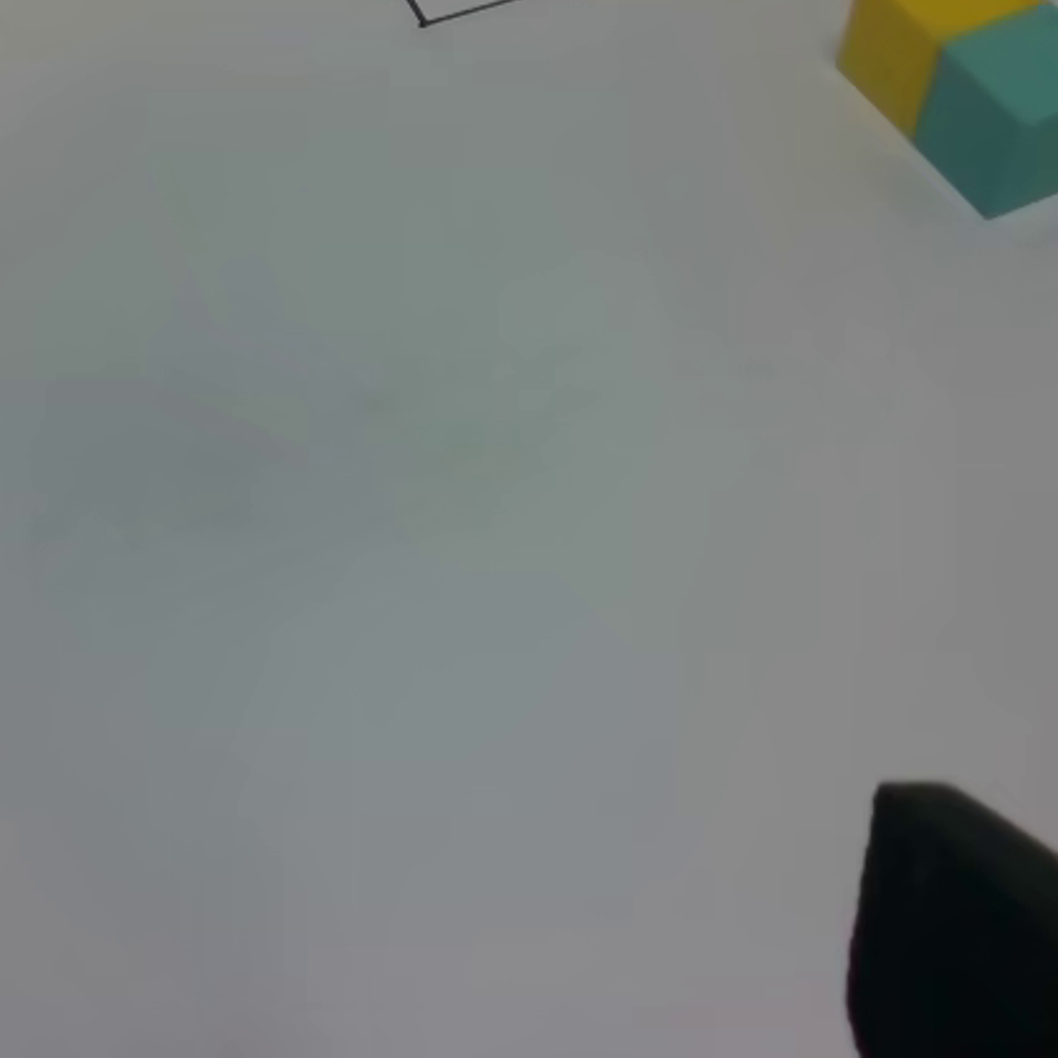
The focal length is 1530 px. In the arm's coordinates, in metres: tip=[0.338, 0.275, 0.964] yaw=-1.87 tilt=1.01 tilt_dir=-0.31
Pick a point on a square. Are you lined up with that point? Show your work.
Square: pixel (431, 6)
Going straight down, the gripper lands: below the image
Error right in the image ≈ 0.039 m
Error up in the image ≈ 0.368 m
Image right, in the arm's axes = (cos(yaw), sin(yaw)) = (cos(-1.87), sin(-1.87)) = (-0.295, -0.956)
Image up, in the arm's axes = (-sin(yaw), cos(yaw)) = (0.956, -0.295)
Move = error right × image right + error up × image up = 0.039 × (-0.295, -0.956) + 0.368 × (0.956, -0.295) = (0.340, -0.146) m
New position = tip + move = (0.338, 0.275) + (0.340, -0.146) = (0.678, 0.129) m
Distance to move = √(0.340² + (-0.146)²) = 0.370 m
Lined up (within 0.02 m)? 0.370 ≥ 0.02, so no
